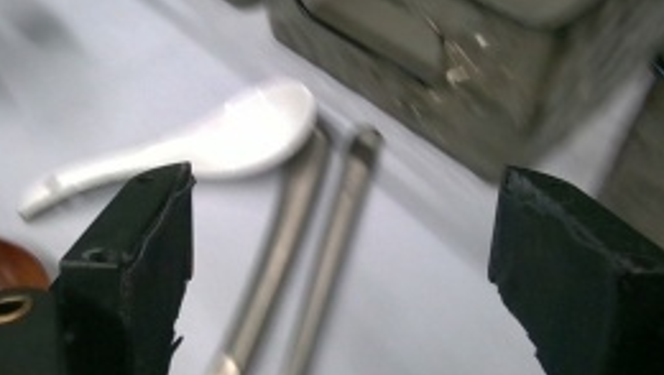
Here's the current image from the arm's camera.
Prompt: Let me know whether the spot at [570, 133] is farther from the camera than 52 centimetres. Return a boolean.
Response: false

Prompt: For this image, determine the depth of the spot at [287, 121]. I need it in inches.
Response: approximately 8.7 inches

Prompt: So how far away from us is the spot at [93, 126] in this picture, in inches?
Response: approximately 10.3 inches

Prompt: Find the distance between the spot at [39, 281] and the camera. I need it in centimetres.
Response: approximately 19.5 centimetres

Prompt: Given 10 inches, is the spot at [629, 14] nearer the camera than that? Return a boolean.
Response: true

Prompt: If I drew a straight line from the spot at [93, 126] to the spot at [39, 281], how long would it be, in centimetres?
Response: approximately 9.2 centimetres

